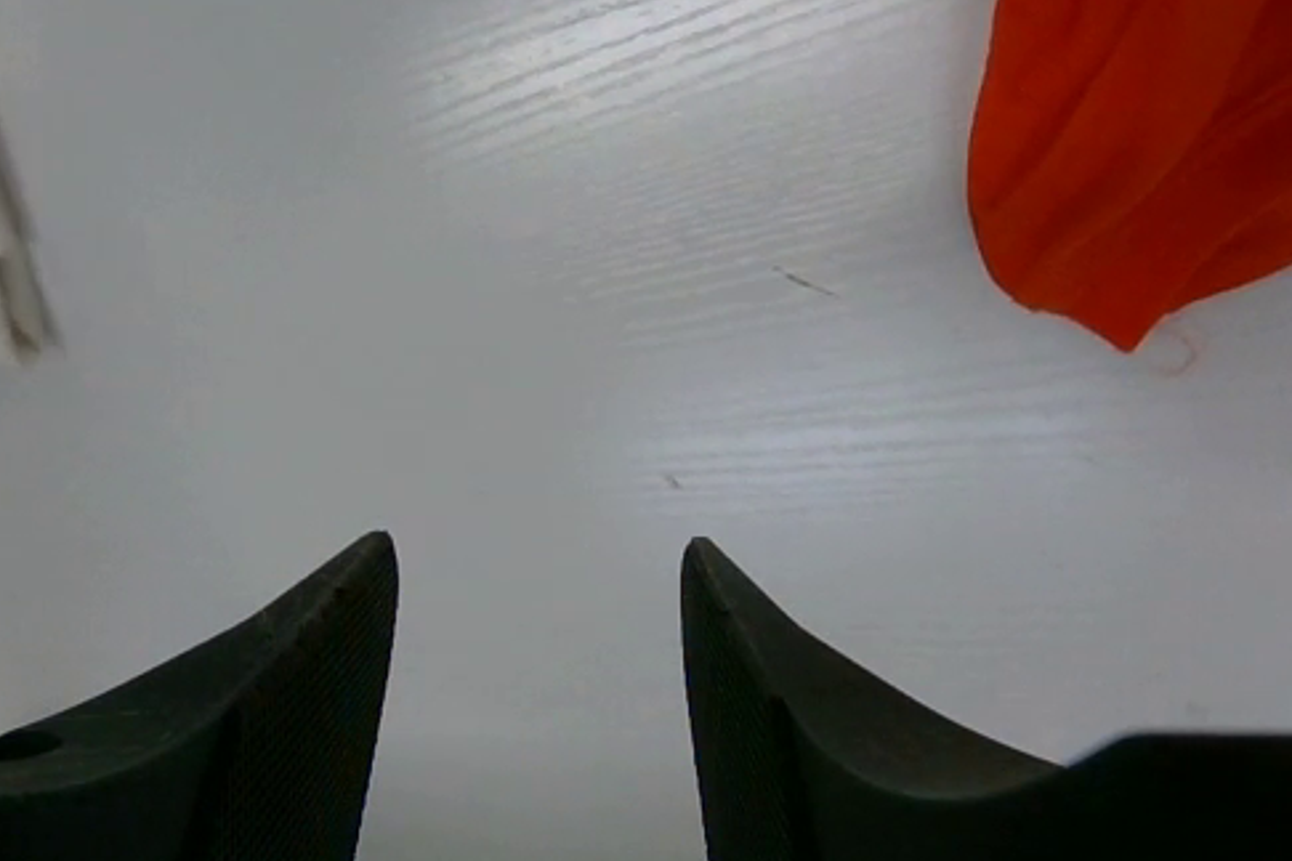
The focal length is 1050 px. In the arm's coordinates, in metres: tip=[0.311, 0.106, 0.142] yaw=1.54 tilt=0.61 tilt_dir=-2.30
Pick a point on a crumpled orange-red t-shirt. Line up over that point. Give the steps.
Crumpled orange-red t-shirt: pixel (1218, 86)
Spot straight below the gripper: (811, 278)
Gap right in the picture ≈ 0.072 m
Gap up in the picture ≈ 0.056 m
Picture right, in the arm's axes = (cos(yaw), sin(yaw)) = (cos(1.54), sin(1.54)) = (0.031, 1.000)
Picture up, in the arm's axes = (-sin(yaw), cos(yaw)) = (-1.000, 0.031)
Move = gap right × picture right + gap up × picture up = 0.072 × (0.031, 1.000) + 0.056 × (-1.000, 0.031) = (-0.054, 0.074) m
Target = tip + move = (0.311, 0.106) + (-0.054, 0.074) = (0.257, 0.180) m
Length of the move = √((-0.054)² + 0.074²) = 0.092 m
Lined up already (within 0.02 m)? 0.092 ≥ 0.02, so no
